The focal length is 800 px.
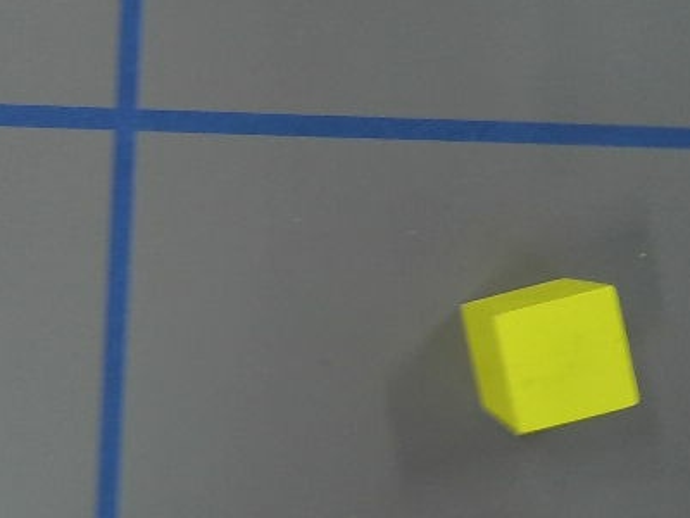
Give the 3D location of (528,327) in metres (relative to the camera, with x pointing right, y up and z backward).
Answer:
(0.072, -0.027, -0.326)

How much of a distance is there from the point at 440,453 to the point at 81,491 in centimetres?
16.4

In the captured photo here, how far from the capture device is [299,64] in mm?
360

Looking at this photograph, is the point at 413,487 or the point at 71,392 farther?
the point at 413,487

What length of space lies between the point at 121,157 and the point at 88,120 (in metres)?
0.02

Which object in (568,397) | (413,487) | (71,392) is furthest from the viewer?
(413,487)

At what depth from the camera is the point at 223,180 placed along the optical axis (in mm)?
357

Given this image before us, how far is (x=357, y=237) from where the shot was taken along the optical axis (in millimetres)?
367

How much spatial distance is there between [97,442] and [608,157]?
10.52 inches

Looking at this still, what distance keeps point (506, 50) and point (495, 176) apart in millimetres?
58

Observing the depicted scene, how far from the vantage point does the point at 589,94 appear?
0.38m

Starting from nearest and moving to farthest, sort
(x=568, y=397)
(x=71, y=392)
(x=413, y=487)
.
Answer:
1. (x=568, y=397)
2. (x=71, y=392)
3. (x=413, y=487)

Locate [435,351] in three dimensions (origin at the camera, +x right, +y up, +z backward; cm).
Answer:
(4.1, -4.2, -37.4)

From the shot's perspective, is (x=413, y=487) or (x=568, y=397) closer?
(x=568, y=397)

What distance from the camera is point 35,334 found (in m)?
0.35

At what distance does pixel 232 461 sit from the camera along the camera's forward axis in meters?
0.36

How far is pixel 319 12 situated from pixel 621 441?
24.2 cm

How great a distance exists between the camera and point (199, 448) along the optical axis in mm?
361

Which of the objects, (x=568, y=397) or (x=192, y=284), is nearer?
(x=568, y=397)

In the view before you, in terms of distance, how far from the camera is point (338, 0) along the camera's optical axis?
0.36 meters

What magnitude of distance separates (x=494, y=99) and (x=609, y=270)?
96mm

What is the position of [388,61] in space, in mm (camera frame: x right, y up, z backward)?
(20, 90, -366)

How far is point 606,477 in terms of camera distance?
0.39 m
